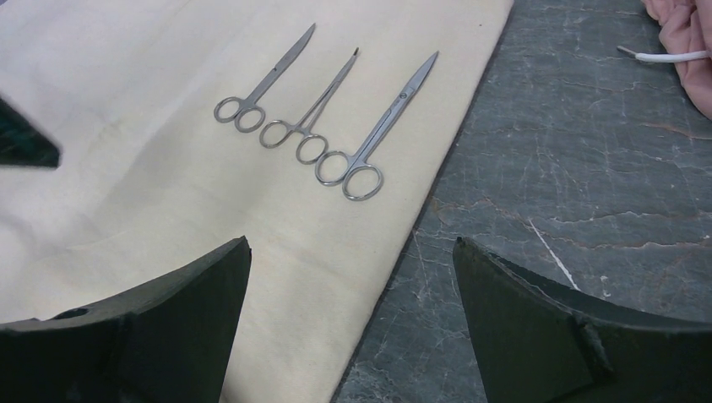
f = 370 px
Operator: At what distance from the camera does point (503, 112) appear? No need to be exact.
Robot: Depth: 0.29 meters.
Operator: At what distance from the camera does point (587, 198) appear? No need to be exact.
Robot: Depth: 0.25 meters.
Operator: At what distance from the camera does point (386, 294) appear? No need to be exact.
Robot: Depth: 0.23 meters.
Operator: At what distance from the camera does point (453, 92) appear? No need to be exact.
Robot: Depth: 0.30 meters.
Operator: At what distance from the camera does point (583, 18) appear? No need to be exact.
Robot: Depth: 0.32 meters.
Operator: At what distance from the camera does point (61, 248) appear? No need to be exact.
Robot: Depth: 0.28 meters.
